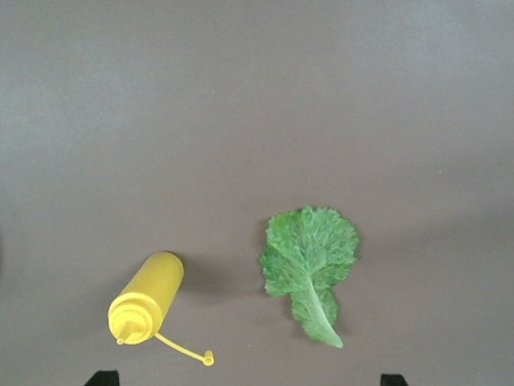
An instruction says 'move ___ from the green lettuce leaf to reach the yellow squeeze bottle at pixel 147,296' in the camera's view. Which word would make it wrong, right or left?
right
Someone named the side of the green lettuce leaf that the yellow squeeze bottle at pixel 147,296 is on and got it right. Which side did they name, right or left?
left
